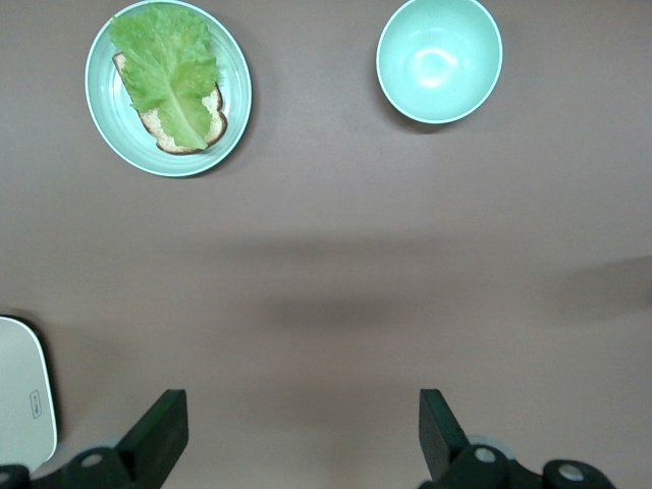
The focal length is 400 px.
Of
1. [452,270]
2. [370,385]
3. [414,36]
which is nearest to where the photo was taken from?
[414,36]

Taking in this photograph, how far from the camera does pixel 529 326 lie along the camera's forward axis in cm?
53.7

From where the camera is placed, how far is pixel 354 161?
19.64 inches

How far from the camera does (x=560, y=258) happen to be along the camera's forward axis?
1.693ft

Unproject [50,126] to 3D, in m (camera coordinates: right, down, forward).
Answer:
(-0.357, -0.156, 0.501)

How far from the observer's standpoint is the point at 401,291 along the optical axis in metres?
0.532

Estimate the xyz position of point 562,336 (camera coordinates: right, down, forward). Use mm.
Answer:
(321, 121, 538)

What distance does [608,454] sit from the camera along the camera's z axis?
1.883 ft

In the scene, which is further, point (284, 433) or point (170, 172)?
point (284, 433)

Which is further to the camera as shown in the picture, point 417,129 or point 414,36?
point 417,129

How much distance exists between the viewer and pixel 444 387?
55.9 cm

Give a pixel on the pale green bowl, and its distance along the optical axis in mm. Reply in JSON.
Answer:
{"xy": [439, 58], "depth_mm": 461}

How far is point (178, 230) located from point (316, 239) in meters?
0.183

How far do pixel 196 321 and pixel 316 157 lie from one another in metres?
0.280

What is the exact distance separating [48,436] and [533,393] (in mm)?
695

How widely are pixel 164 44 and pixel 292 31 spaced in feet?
0.489

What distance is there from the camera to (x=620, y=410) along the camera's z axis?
559 mm

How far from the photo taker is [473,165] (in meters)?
0.495
